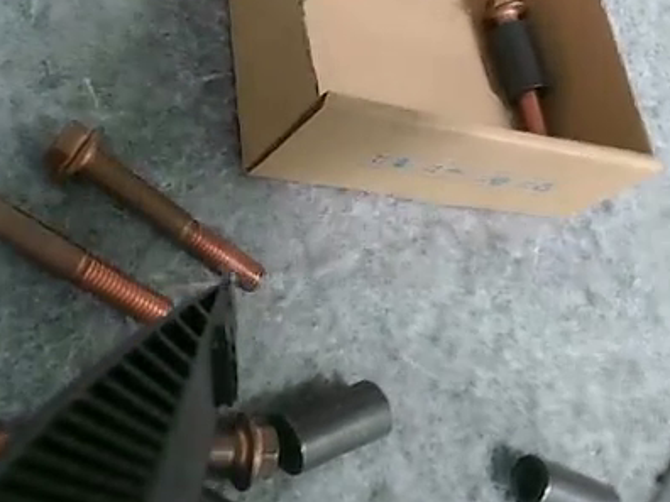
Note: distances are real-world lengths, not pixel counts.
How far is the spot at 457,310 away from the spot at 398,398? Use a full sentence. The real-world distance between the spot at 457,310 and the spot at 398,398 is approximately 0.044 meters.
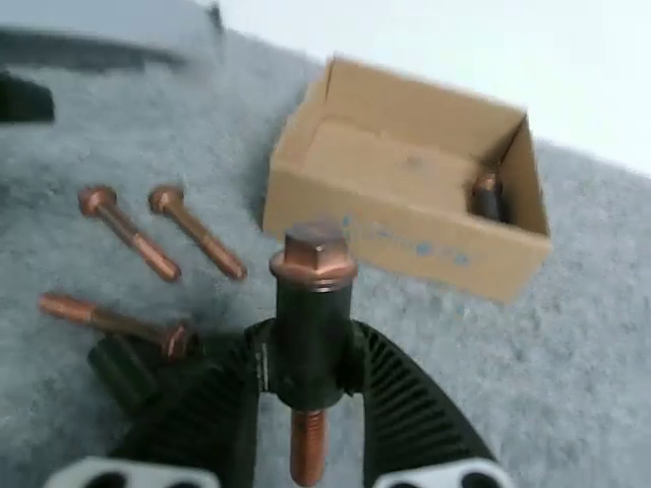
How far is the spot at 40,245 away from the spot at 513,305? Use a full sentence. The real-world distance between the spot at 40,245 and the spot at 513,305 is approximately 0.261 meters.
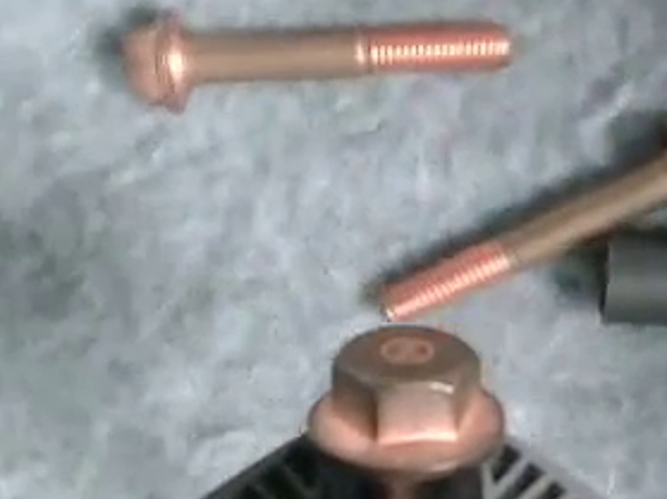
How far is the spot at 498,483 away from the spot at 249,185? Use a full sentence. The real-world distance between the spot at 498,483 and the spot at 249,185 is approximately 0.124 meters.
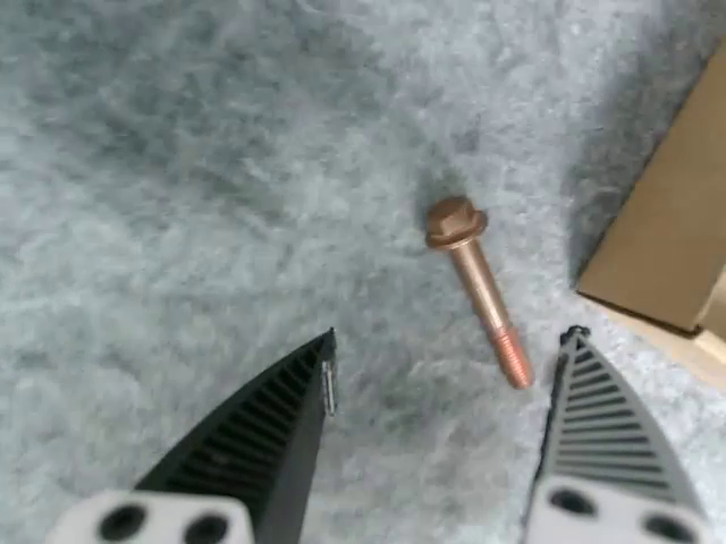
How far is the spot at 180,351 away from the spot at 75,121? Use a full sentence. The real-world distance between the spot at 180,351 and the spot at 75,121 is approximately 0.069 meters.
